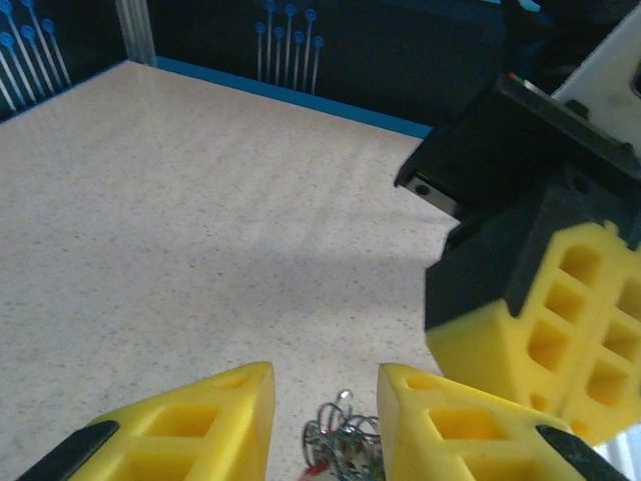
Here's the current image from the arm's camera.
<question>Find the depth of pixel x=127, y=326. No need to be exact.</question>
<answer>35 centimetres</answer>
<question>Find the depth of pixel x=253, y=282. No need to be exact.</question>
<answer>41 centimetres</answer>
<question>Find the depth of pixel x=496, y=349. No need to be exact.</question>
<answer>10 centimetres</answer>
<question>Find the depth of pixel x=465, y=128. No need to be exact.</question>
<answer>12 centimetres</answer>
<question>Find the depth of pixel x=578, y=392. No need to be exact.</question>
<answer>9 centimetres</answer>
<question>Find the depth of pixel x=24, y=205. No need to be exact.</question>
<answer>44 centimetres</answer>
